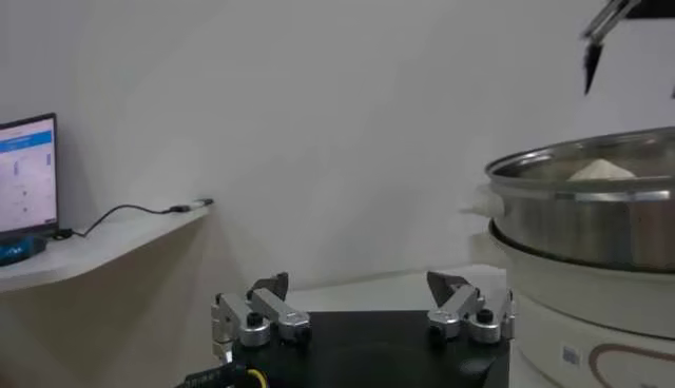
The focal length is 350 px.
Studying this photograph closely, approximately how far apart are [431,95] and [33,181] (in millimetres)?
807

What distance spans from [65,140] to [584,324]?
3.113 feet

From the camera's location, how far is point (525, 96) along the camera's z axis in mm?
614

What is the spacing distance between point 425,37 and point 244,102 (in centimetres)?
36.1

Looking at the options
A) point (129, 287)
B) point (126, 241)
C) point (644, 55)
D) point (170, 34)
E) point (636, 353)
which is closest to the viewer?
point (636, 353)

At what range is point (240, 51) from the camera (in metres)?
0.663

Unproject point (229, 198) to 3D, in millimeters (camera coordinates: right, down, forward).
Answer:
(-231, 3, 717)

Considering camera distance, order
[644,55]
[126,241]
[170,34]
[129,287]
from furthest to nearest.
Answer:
[129,287]
[170,34]
[644,55]
[126,241]

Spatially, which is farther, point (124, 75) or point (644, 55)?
point (124, 75)

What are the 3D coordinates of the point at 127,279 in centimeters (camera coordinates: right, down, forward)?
(-48.5, 18.7, 78.0)

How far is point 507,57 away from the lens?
0.607 m

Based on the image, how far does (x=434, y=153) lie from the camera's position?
651mm

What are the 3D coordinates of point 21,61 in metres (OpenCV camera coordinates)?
(-0.669, -0.284, 0.720)

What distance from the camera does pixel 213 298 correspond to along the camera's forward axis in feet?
2.497

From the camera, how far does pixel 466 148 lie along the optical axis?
25.27 inches

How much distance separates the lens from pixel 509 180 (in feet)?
1.101

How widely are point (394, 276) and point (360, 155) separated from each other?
0.813 ft

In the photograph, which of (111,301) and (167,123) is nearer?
(167,123)

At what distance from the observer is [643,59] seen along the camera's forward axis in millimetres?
582

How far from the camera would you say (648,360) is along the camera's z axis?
269 mm

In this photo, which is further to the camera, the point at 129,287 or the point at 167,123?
the point at 129,287

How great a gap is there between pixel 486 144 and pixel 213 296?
645 mm

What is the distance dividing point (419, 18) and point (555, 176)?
35.8 centimetres
